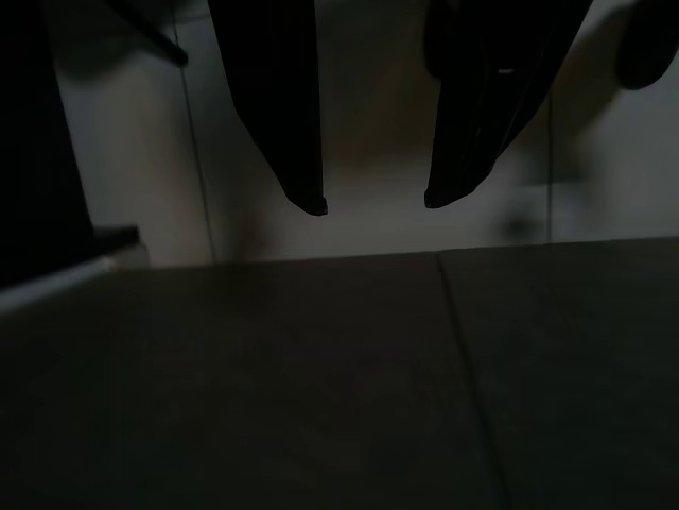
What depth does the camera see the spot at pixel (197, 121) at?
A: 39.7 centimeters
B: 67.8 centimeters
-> B
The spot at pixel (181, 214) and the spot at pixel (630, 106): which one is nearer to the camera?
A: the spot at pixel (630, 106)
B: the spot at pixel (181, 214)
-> A
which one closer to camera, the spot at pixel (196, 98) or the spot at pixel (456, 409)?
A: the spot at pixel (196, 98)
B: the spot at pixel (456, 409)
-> B
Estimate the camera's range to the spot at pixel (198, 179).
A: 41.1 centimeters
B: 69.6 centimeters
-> B
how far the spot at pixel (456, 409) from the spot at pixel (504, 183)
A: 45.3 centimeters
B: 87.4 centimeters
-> A
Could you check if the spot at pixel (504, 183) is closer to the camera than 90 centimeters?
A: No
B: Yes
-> B
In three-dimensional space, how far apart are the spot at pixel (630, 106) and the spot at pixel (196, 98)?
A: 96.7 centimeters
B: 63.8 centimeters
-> B
